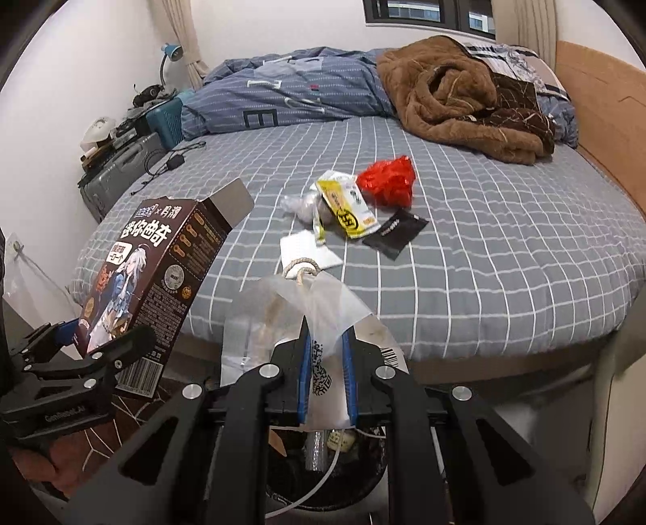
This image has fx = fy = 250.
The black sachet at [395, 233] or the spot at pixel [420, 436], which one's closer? the spot at pixel [420, 436]
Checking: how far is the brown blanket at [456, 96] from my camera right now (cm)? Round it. 61 centimetres
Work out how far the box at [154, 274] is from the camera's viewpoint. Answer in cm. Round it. 13 centimetres
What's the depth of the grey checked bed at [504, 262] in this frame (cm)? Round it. 33 centimetres
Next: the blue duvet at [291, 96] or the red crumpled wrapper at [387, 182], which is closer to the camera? the red crumpled wrapper
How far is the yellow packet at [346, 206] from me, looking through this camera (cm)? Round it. 40 centimetres
